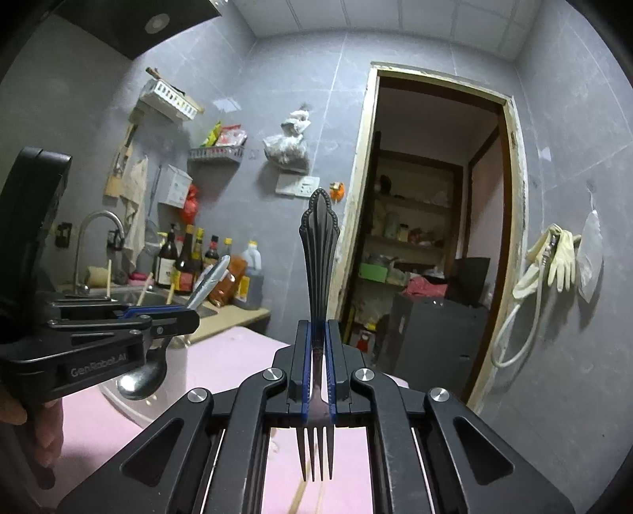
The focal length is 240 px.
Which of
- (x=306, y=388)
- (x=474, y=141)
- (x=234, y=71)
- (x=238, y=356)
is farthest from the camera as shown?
(x=474, y=141)

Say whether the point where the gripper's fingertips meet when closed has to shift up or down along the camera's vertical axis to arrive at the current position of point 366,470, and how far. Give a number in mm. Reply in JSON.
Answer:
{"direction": "down", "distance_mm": 218}

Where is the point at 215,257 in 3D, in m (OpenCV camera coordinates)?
(-0.411, -0.025, 0.961)

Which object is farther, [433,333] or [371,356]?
[371,356]

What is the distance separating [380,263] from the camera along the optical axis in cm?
203.1

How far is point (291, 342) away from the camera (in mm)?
924

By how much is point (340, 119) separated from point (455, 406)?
107.1 cm

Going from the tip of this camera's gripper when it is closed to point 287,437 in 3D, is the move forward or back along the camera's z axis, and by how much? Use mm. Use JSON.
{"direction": "forward", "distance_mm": 138}

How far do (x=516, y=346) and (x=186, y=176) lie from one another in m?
1.54

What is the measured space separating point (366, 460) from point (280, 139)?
3.264ft

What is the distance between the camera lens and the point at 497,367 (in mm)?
704

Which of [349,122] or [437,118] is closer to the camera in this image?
[349,122]

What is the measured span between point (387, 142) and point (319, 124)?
137.6cm

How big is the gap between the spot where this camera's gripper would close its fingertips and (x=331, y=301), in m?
0.79

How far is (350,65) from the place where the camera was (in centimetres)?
89.2

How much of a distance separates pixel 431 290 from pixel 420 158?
1220 millimetres

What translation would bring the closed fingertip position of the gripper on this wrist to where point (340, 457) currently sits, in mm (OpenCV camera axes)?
(34, 212, 110)

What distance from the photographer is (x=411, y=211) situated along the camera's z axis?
207.6cm

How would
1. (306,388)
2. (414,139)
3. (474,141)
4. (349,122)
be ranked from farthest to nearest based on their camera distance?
(414,139) → (474,141) → (349,122) → (306,388)

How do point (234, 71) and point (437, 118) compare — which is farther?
point (437, 118)

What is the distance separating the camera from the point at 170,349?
0.20m

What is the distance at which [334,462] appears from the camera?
229mm

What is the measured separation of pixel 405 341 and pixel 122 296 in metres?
1.27

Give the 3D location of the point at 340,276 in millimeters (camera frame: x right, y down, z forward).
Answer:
(100, 45, 904)

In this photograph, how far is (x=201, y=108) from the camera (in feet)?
2.61

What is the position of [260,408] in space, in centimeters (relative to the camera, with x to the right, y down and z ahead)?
(-1.6, 4.4, 6.4)

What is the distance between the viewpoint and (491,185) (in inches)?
50.36
